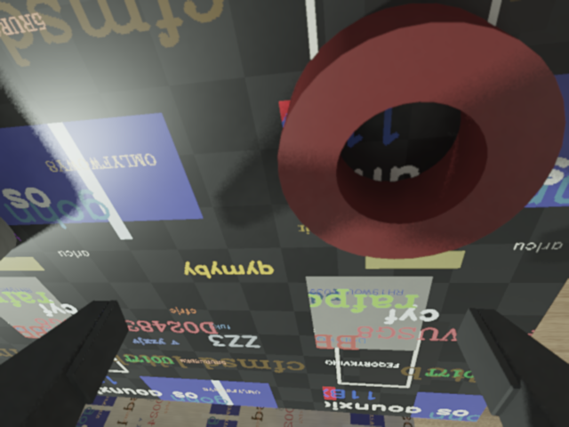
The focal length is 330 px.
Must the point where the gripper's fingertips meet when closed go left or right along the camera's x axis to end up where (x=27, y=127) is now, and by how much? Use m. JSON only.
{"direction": "left", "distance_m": 0.080}

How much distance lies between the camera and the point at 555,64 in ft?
0.242

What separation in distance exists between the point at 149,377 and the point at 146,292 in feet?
0.332

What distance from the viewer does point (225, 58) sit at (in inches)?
3.18

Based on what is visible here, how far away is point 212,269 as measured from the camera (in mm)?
135

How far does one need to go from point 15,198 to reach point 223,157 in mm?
84

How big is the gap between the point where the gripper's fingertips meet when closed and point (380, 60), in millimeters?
78

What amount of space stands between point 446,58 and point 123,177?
0.321 ft

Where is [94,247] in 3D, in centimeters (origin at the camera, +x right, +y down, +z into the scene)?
(-7.8, 1.4, 13.5)

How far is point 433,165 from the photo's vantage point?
0.094 metres

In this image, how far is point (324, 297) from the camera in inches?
5.50

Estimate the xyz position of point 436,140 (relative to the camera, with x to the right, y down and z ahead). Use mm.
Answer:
(41, -20, 89)

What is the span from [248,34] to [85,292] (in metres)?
0.143

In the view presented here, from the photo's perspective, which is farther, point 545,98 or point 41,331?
point 41,331

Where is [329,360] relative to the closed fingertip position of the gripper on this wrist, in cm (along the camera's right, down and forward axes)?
(2.2, 4.5, 7.0)

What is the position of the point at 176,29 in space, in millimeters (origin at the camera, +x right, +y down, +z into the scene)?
(-26, -43, 78)

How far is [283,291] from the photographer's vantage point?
0.460ft

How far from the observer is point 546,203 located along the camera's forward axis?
0.098m

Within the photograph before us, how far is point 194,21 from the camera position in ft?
0.250

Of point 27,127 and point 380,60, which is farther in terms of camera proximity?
point 27,127

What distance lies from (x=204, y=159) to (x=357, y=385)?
16.2 centimetres

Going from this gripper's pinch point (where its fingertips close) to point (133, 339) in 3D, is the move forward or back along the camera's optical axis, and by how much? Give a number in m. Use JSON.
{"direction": "forward", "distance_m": 0.079}

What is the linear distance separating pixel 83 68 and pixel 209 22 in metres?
0.038

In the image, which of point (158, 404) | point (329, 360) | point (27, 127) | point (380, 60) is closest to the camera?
point (380, 60)

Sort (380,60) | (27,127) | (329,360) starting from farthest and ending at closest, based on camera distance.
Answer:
(329,360) > (27,127) > (380,60)

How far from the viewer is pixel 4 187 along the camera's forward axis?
4.65 inches
